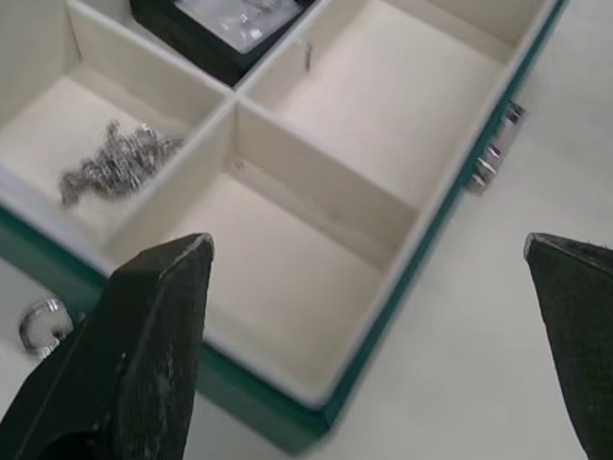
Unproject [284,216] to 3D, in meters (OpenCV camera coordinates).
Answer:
(-0.009, -0.006, 0.227)

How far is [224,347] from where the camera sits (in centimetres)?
14.3

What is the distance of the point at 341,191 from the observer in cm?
20.9

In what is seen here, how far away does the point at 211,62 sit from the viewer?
0.24 metres

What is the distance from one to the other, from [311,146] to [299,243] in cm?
4.1

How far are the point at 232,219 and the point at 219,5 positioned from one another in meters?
0.11

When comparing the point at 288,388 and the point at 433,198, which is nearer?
the point at 288,388

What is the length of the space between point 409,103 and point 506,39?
2.48 inches

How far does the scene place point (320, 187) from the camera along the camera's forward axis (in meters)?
0.21

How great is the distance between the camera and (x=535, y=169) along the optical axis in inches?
9.95

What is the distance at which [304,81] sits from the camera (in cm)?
26.0

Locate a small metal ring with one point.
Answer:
[44,324]

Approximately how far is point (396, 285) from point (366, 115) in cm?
11.9

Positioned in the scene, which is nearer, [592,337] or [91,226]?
[592,337]

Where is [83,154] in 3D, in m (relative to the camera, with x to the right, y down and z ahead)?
(-0.090, -0.031, 0.231)

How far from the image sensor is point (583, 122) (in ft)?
0.88

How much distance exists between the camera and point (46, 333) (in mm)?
196
